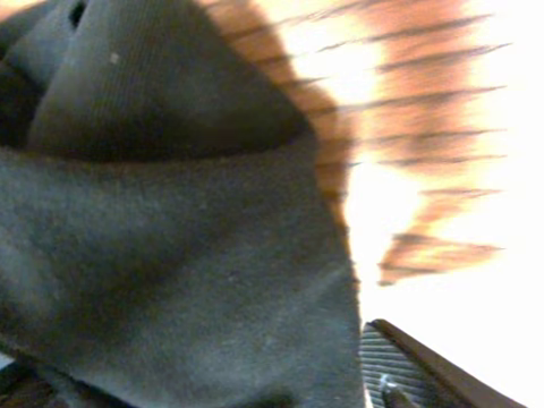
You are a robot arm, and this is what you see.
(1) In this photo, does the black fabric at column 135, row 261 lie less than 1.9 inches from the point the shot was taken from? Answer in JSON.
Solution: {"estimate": false}
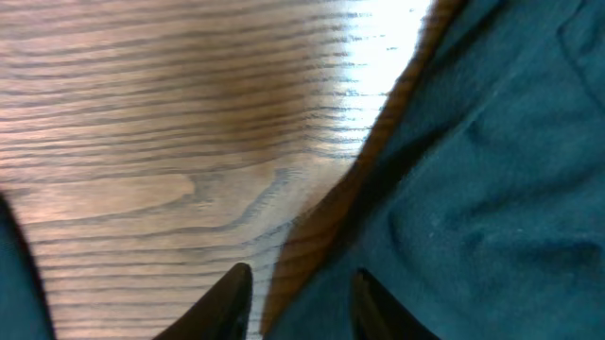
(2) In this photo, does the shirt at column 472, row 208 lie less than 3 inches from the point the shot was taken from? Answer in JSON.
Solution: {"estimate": false}
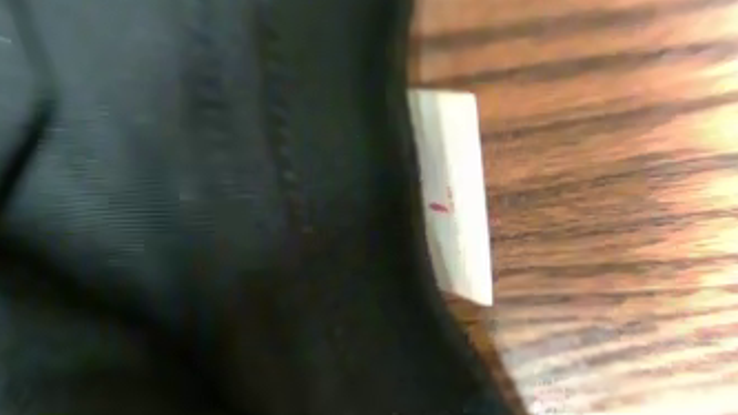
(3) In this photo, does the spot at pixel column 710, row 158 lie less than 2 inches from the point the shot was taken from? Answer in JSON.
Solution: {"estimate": false}
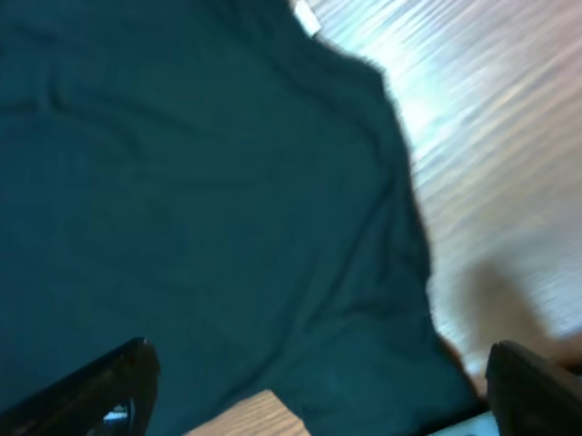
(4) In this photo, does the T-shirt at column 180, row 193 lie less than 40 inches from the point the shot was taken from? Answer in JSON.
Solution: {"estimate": true}
